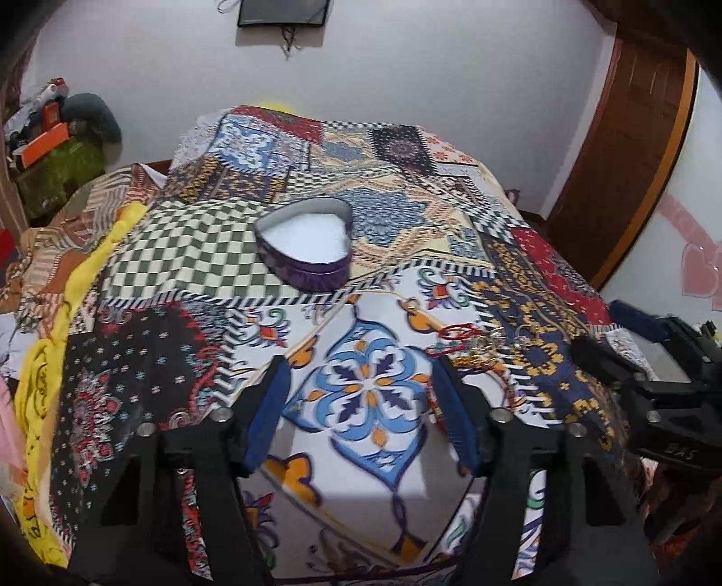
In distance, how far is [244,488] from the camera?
10.2 cm

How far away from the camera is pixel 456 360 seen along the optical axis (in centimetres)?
16.5

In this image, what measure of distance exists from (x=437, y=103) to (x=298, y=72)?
74.8cm

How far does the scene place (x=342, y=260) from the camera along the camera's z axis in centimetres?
22.8

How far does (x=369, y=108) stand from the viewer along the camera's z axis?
1.203 meters

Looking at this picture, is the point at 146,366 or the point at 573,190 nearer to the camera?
the point at 146,366

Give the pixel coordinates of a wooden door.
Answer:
[627,149]

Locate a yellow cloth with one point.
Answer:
[72, 288]

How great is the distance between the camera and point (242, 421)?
72 millimetres

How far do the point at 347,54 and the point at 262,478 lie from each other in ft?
4.877

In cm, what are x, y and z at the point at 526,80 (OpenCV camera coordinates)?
(100.0, -127.5, 108.4)

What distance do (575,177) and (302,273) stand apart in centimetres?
222.0

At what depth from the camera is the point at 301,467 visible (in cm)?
11.1

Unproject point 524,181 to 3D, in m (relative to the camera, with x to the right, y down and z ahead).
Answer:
(1.189, -0.798, 1.668)

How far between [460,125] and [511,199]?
0.530m

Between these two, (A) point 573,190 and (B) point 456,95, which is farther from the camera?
(A) point 573,190

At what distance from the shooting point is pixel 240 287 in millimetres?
236

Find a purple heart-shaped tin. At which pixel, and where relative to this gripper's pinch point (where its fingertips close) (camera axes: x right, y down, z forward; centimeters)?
(307,245), offset (-4.9, -7.5, 11.6)

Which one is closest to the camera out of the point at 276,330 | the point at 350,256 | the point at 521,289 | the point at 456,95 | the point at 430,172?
the point at 276,330

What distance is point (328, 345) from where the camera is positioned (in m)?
0.188
